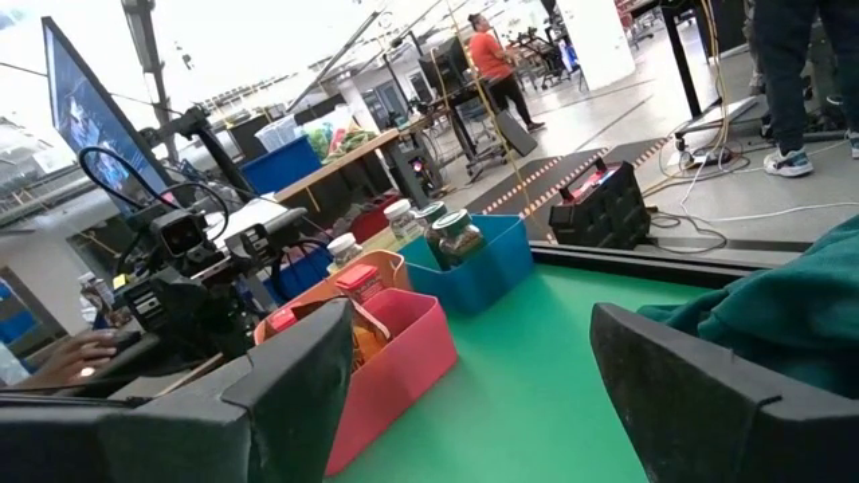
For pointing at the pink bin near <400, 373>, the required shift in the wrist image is down.
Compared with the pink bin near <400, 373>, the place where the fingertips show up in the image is higher.
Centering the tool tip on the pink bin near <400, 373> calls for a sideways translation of 4 cm left.
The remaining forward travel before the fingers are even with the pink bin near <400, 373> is 23 cm.
